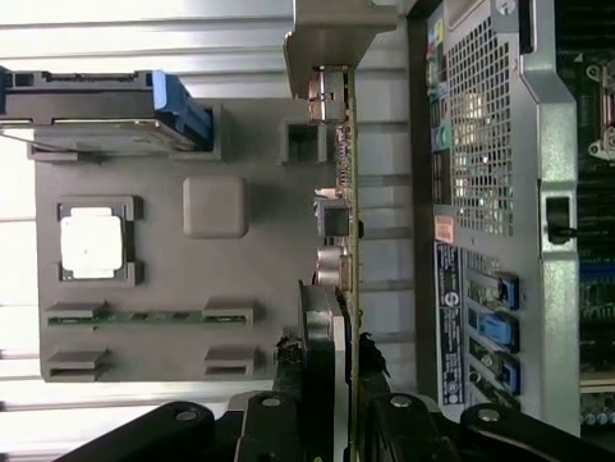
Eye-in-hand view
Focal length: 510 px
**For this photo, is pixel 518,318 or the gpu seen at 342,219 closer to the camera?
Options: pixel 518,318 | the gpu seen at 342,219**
the gpu seen at 342,219

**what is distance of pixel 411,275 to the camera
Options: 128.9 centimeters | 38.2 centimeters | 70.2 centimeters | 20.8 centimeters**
38.2 centimeters

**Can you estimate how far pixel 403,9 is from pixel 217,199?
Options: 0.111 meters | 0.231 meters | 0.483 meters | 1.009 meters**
0.231 meters

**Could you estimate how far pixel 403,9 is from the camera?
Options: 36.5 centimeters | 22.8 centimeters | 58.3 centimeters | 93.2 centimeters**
36.5 centimeters

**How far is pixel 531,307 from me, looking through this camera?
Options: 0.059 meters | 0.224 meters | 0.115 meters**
0.224 meters

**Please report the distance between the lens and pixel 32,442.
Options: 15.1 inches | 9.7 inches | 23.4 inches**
15.1 inches

